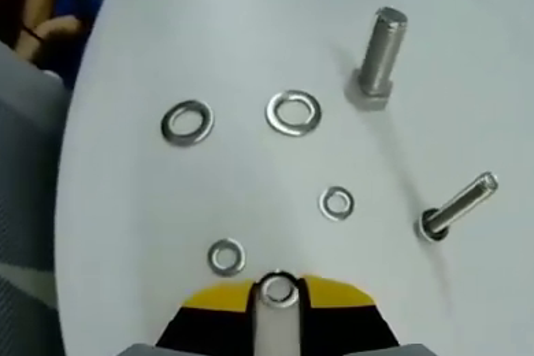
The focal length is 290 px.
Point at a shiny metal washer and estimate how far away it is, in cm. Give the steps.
Pixel: (288, 97)
Endpoints: (266, 113), (321, 113)
Size in pixels = 321 - 266 = 55 px
Real size ≈ 3.6 cm
Distance = focal length × real size / size in pixels = 290 × 3.6 / 55 = 19.0 cm
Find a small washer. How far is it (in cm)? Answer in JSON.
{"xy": [223, 245], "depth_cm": 14.4}
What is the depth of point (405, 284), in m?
0.13
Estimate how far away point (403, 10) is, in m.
0.25
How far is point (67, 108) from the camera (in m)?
0.25
